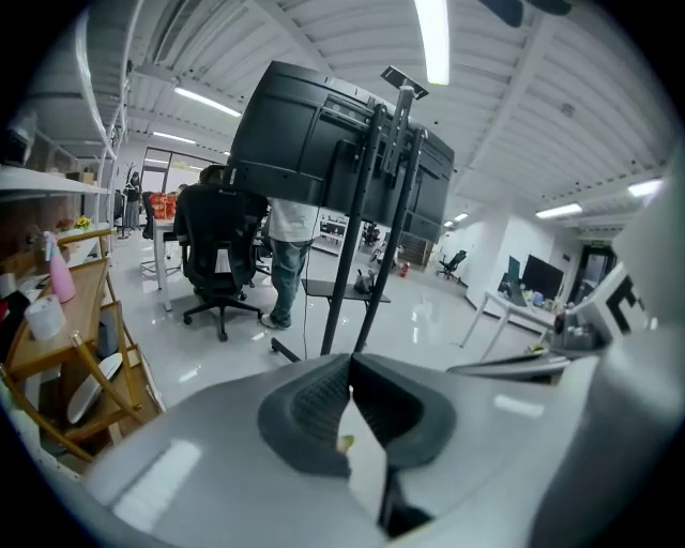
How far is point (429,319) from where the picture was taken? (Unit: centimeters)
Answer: about 211.6 centimeters
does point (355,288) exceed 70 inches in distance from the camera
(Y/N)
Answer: N
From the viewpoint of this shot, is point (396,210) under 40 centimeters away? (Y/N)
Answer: N
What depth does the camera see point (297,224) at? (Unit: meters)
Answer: about 1.004 meters
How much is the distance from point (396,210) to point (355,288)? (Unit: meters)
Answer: about 0.463 meters
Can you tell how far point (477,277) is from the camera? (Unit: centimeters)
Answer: about 342.3 centimeters
